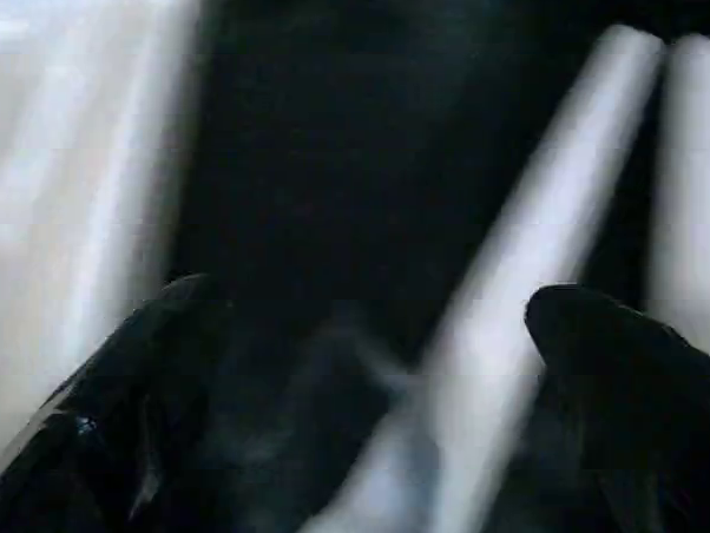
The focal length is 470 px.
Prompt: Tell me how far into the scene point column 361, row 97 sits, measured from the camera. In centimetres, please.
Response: about 31.3cm

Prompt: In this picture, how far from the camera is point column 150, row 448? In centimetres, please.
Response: about 6.9cm

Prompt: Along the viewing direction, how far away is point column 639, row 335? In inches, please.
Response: about 2.8in

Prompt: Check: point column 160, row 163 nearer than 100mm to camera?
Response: no

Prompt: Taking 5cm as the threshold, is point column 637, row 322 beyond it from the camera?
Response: yes

